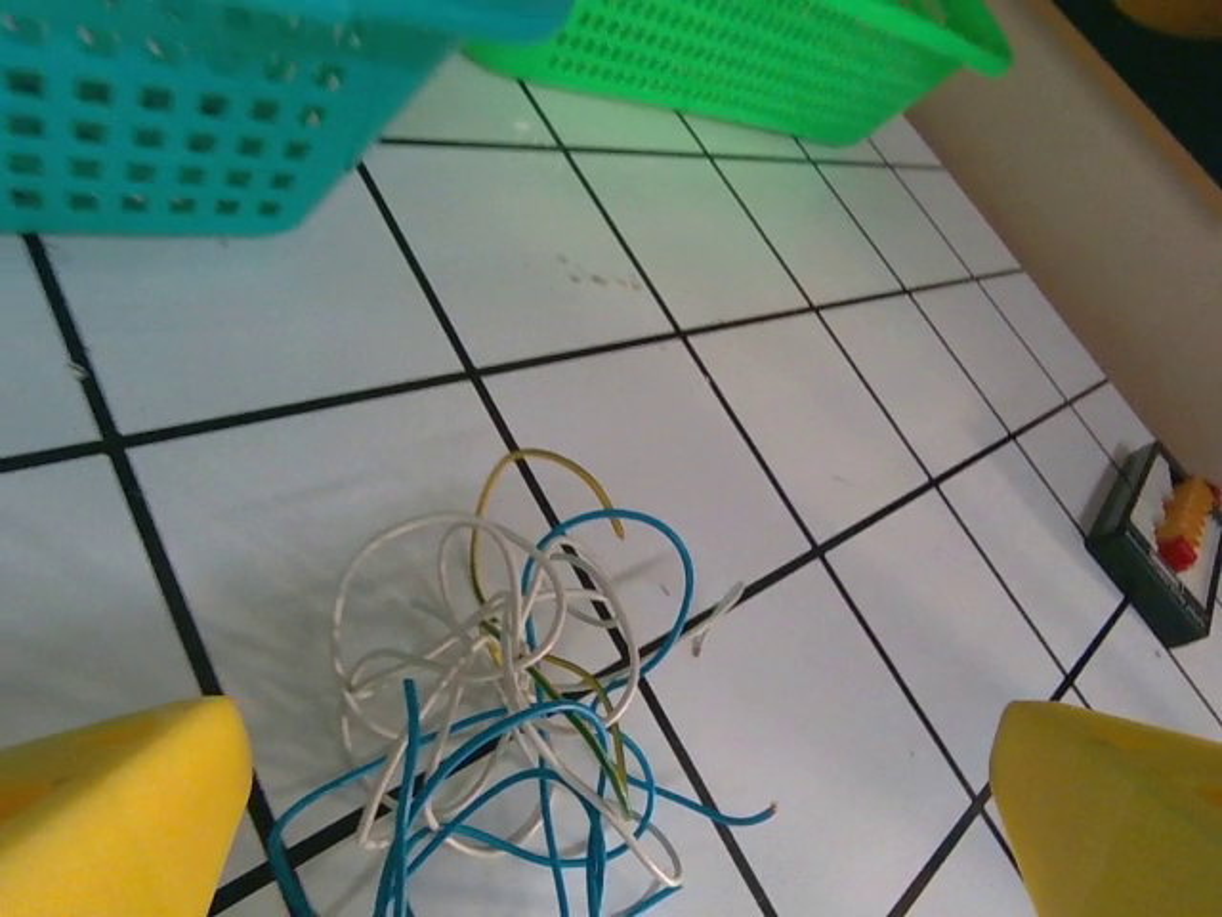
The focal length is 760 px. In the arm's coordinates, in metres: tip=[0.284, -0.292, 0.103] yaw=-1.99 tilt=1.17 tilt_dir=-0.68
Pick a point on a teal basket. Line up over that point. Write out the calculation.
Teal basket: pixel (159, 115)
Where the gripper would land: (387, 849)
Offset right in the image ≈ -0.088 m
Offset up in the image ≈ 0.123 m
Image right, in the arm's axes = (cos(yaw), sin(yaw)) = (cos(-1.99), sin(-1.99)) = (-0.407, -0.913)
Image up, in the arm's axes = (-sin(yaw), cos(yaw)) = (0.913, -0.407)
Move = offset right * image right + offset up * image up = -0.088 * (-0.407, -0.913) + 0.123 * (0.913, -0.407) = (0.148, 0.030) m
New position = tip + move = (0.284, -0.292) + (0.148, 0.030) = (0.432, -0.262) m
Distance to move = sqrt(0.148^2 + 0.030^2) = 0.151 m
Lined up to begin with (within 0.02 m)? 0.151 >= 0.02, so no
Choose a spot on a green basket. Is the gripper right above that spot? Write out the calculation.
Green basket: pixel (825, 71)
Where the gripper would land: (387, 849)
Offset right in the image ≈ 0.146 m
Offset up in the image ≈ 0.363 m
Image right, in the arm's axes = (cos(yaw), sin(yaw)) = (cos(-1.99), sin(-1.99)) = (-0.407, -0.913)
Image up, in the arm's axes = (-sin(yaw), cos(yaw)) = (0.913, -0.407)
Move = offset right * image right + offset up * image up = 0.146 * (-0.407, -0.913) + 0.363 * (0.913, -0.407) = (0.272, -0.281) m
New position = tip + move = (0.284, -0.292) + (0.272, -0.281) = (0.556, -0.573) m
Distance to move = sqrt(0.272^2 + (-0.281)^2) = 0.391 m
Lined up (within 0.02 m)? 0.391 >= 0.02, so no
